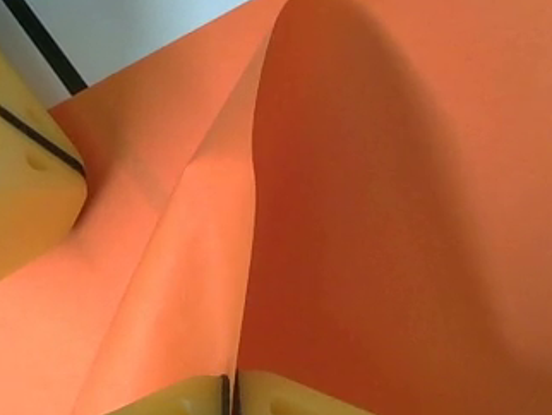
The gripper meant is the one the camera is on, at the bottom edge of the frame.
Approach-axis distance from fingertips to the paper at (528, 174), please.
2.1 cm
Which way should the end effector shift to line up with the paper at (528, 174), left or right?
right
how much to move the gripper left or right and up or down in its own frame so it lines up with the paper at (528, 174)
4.4 cm right, 2.6 cm up
